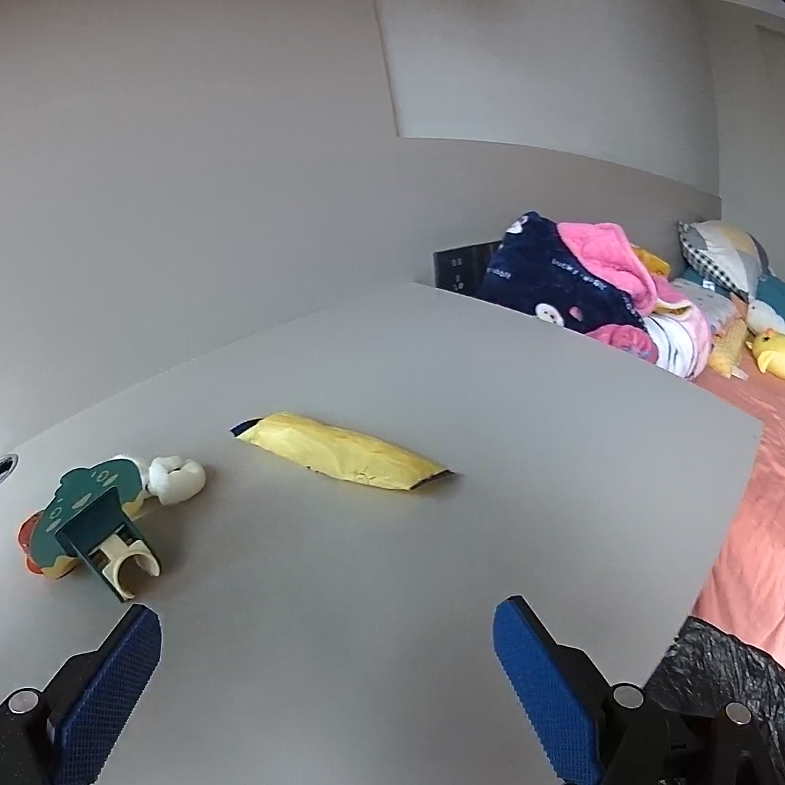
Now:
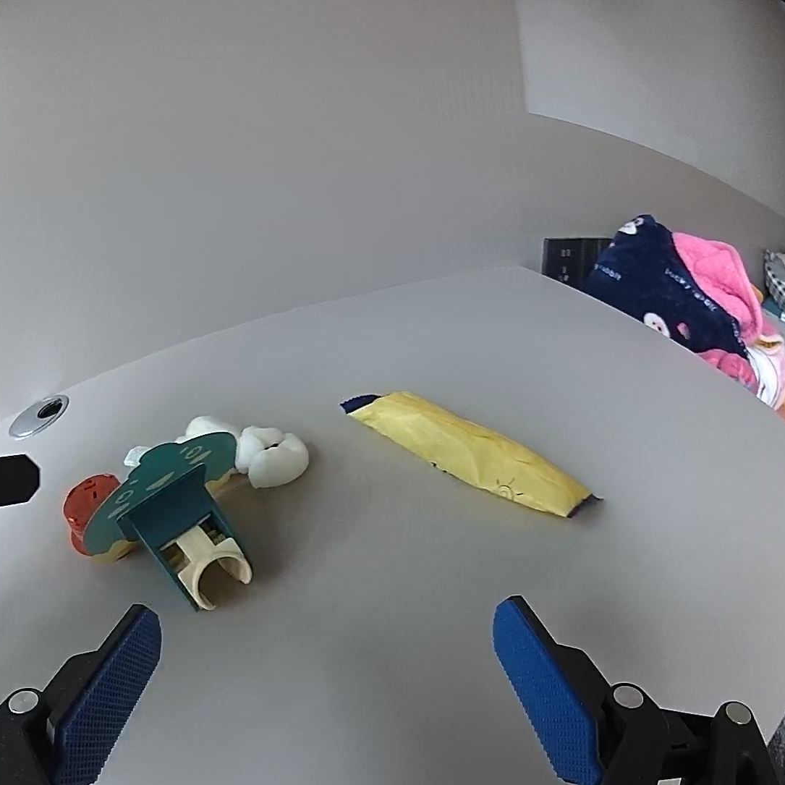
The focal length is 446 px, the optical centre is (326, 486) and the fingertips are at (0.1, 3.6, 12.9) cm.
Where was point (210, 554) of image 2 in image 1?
[124, 553]
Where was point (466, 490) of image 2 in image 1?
[332, 483]
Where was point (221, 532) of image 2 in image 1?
[132, 537]
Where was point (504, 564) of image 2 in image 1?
[363, 538]
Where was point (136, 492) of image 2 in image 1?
[64, 509]
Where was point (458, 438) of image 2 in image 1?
[322, 442]
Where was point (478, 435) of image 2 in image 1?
[339, 436]
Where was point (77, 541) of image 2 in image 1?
[29, 560]
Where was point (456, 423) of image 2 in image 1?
[321, 430]
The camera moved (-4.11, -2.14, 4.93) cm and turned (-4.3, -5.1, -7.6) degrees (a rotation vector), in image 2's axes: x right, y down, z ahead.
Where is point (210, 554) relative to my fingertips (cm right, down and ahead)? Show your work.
Same point in image 1: (124, 553)
Lens distortion: noticeable, but triangulation still works here
With the camera's turn undone = (124, 553) rotated by (4.3, 5.1, 7.6) degrees = (167, 494)
Disparity in y = 494 − 554 = -60 px
Pixels from centre = 494 − 486 = 8 px
Depth = (focal length × move down − pixels from centre × move ahead) / disparity = (446 × (-2.14) − 8 × 4.93) / (-60) = (-954.44 − 39.44) / (-60) = -993.88 / (-60) = 16.6 cm
Right of the camera ≈ -4.5 cm
Down from the camera ≈ 2.6 cm
Offset = (right, down, depth) − fingertips = (-4.5, 2.6, 16.6) − (0.1, 3.6, 12.9) = (-4.6, -1.0, 3.7) cm
Would the fingertips close on that exact spot? no
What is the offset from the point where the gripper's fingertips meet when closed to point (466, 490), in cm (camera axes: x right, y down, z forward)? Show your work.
Same point in image 1: (332, 483)
Lens distortion: small
With the camera's turn undone = (332, 483) rotated by (4.3, 5.1, 7.6) degrees = (374, 453)
Disparity in x = 374 − 466 = -92 px
Pixels from centre = 374 − 326 = 48 px
Depth = (focal length × move right − pixels from centre × move ahead) / disparity = (446 × (-4.11) − 48 × 4.93) / (-92) = (-1833.06 − 236.64) / (-92) = -2069.7 / (-92) = 22.5 cm
Right of the camera ≈ 7.3 cm
Down from the camera ≈ 0.2 cm
Offset = (right, down, depth) − fingertips = (7.3, 0.2, 22.5) − (0.1, 3.6, 12.9) = (7.2, -3.4, 9.6) cm
Would the fingertips close on that exact spot? no
